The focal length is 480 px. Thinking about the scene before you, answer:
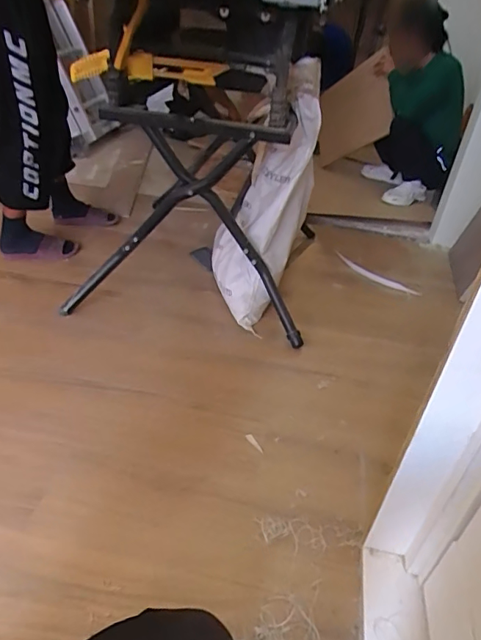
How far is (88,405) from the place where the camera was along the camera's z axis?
1.127 m

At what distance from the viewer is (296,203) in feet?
4.355

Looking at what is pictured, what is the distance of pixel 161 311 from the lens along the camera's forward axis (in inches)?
57.00

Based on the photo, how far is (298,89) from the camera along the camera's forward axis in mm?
1154

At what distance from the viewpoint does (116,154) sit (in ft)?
7.778

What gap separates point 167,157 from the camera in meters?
1.257

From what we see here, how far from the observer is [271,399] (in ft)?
3.846

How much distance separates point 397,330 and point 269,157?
63.9cm

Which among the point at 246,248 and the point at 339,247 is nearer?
the point at 246,248

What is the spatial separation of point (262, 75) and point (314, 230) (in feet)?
2.600

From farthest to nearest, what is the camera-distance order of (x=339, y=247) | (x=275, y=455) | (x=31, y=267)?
(x=339, y=247)
(x=31, y=267)
(x=275, y=455)

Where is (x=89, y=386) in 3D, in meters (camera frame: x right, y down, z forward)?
(-0.370, 0.164, 1.171)

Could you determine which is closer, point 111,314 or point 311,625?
point 311,625

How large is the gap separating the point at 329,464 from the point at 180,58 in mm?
927

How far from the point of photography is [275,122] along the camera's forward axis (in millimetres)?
1071

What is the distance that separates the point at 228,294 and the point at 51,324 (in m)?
0.516

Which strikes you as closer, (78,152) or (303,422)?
(303,422)

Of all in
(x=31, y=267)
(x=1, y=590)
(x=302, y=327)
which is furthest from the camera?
(x=31, y=267)

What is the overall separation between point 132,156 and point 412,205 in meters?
1.376

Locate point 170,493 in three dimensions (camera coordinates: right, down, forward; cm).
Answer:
(-14.2, 35.0, 96.1)

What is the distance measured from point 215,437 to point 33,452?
388mm

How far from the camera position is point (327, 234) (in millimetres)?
1892

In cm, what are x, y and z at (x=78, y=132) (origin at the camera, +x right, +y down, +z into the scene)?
(-81.0, -93.9, 238.6)
